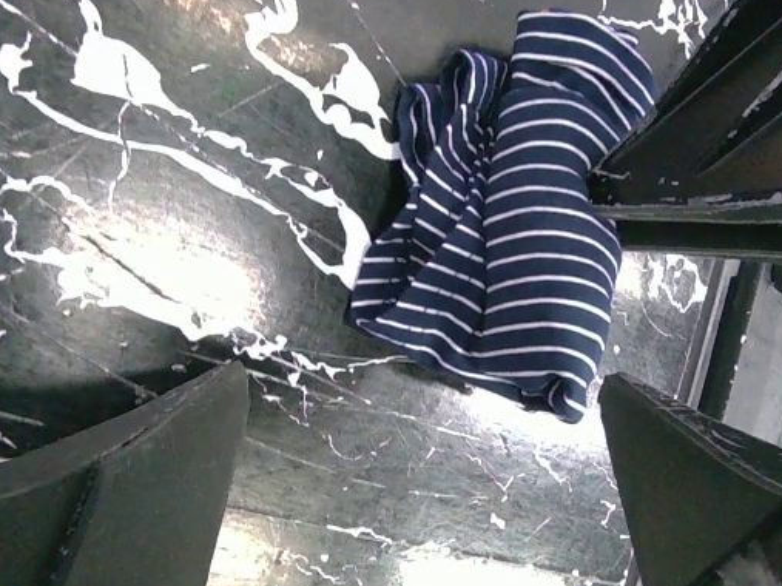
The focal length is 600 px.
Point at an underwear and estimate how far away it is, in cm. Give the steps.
Pixel: (509, 208)
Edge pixels: (463, 378), (552, 9)
Size in the image = √((552 − 463)² + (378 − 9)²) = 380 px
True size ≈ 11.1 cm
Distance = focal length × true size / size in the image = 600 × 11.1 / 380 = 17.5 cm
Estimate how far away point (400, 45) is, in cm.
17.9
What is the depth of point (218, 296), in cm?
15.3
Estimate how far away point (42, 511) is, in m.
0.069
